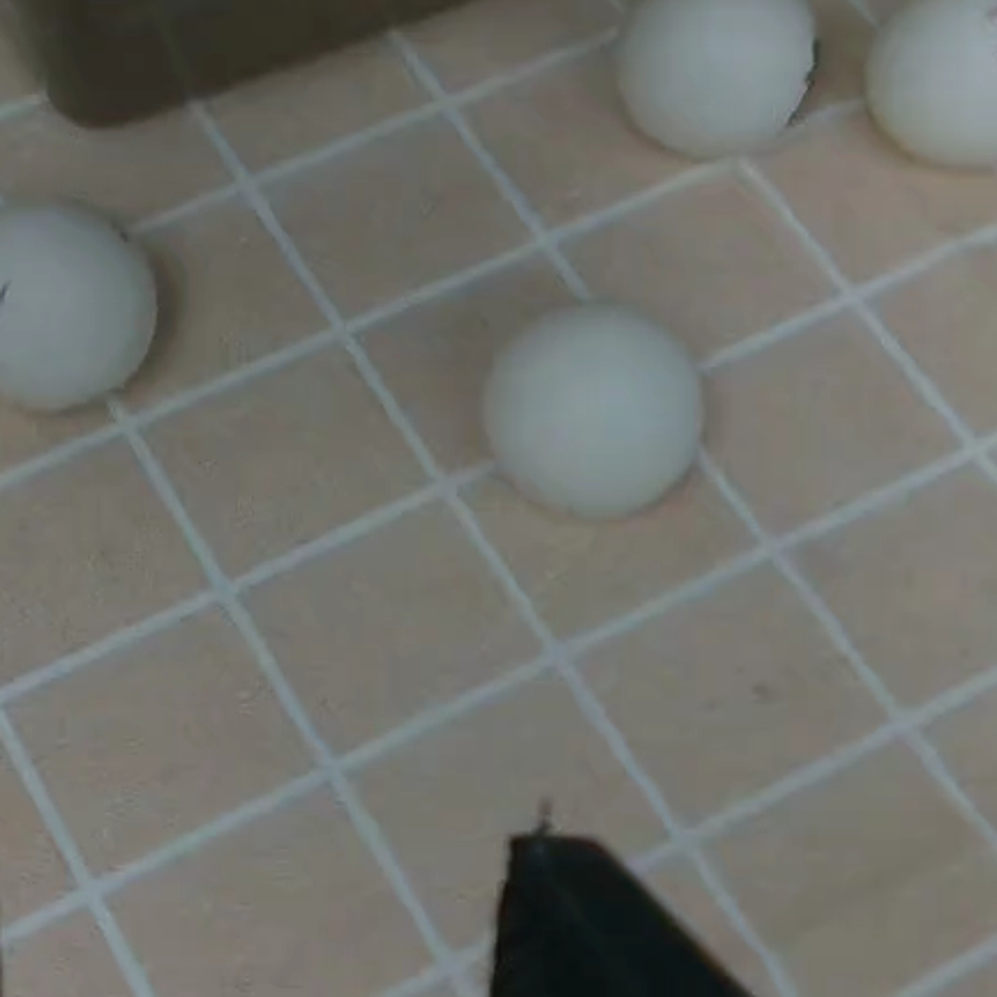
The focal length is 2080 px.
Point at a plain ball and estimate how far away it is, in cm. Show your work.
Pixel: (716, 45)
Opposite edges: (617, 60), (815, 60)
Size in the image = 815 - 617 = 198 px
Real size ≈ 3.8 cm
Distance from the camera = focal length × real size / size in the image = 2080 × 3.8 / 198 = 39.9 cm
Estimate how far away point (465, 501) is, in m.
0.395
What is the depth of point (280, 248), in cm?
42.1
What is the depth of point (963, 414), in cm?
40.9
